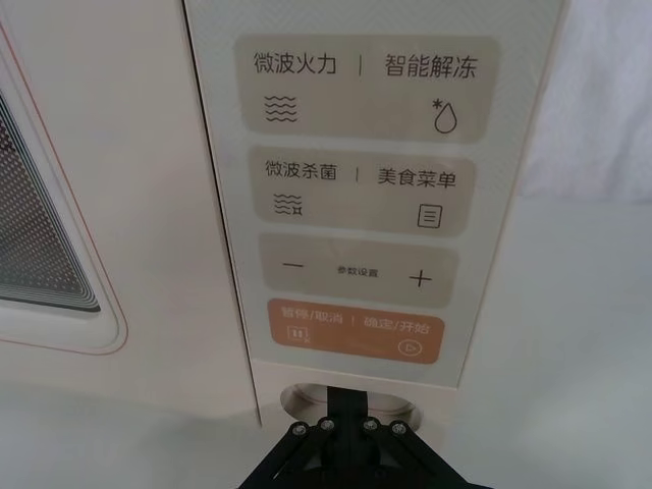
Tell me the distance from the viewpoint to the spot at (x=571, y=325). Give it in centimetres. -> 25.9 centimetres
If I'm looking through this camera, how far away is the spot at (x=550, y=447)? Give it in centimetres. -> 19.4 centimetres
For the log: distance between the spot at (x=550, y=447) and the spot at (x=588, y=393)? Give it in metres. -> 0.045 metres
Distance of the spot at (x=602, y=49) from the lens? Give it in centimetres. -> 37.6 centimetres
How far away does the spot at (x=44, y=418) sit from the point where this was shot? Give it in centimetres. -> 20.6 centimetres
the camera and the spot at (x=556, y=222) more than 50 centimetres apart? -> no
